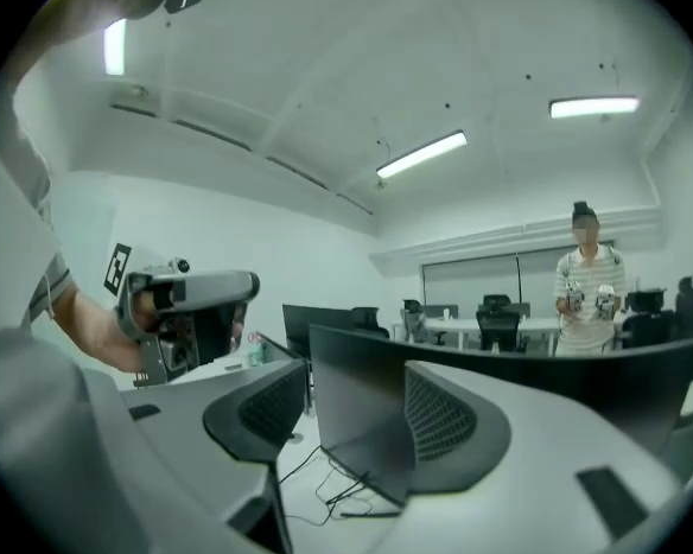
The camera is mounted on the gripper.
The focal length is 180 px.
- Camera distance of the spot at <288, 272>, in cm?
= 241.3
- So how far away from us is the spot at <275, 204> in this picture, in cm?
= 244.5
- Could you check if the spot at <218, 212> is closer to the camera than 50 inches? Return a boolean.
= False
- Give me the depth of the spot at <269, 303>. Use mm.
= 2144
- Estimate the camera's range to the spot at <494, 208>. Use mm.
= 2390
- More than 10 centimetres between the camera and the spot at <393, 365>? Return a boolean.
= True
